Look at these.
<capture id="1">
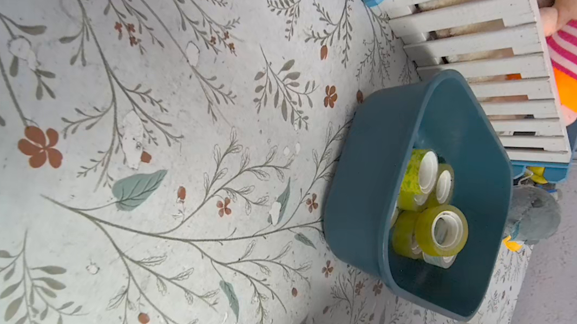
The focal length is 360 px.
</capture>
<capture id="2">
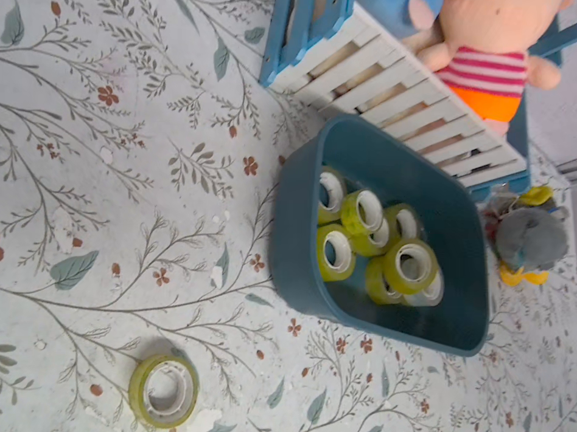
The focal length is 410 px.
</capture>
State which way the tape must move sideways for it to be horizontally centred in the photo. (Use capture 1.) Left
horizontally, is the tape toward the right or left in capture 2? Left
